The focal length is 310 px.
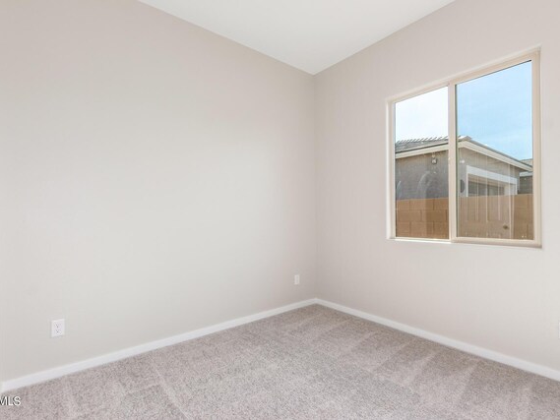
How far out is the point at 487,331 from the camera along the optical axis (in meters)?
2.43

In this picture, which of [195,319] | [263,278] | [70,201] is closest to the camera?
[70,201]

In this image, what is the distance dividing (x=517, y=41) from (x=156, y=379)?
347 centimetres

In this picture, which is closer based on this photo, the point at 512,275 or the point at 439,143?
the point at 512,275

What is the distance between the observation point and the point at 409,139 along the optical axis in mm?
3055

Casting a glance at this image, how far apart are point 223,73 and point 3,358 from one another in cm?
282

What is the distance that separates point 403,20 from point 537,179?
175cm

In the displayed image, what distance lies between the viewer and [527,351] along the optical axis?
2.24 m

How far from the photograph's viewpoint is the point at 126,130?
2.38 meters

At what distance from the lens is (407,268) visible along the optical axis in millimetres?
2921

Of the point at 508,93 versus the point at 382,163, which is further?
the point at 382,163

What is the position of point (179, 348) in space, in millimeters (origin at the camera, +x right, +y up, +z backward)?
(-840, -1158, -2535)

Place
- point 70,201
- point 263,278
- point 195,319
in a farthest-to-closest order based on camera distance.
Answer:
point 263,278
point 195,319
point 70,201

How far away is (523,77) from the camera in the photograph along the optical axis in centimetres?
235

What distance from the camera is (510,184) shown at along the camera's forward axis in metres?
2.42

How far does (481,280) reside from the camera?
245 cm

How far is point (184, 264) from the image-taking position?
2.70 metres

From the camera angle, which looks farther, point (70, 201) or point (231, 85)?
point (231, 85)

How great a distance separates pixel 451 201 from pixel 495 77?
1012 millimetres

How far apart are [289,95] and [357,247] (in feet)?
6.22

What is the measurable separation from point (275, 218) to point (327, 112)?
142 cm

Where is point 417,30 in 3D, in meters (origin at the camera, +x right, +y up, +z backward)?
(1.24, 1.61, -2.83)

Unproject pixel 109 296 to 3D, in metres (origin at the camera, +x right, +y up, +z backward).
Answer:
(-1.30, -0.66, -2.30)
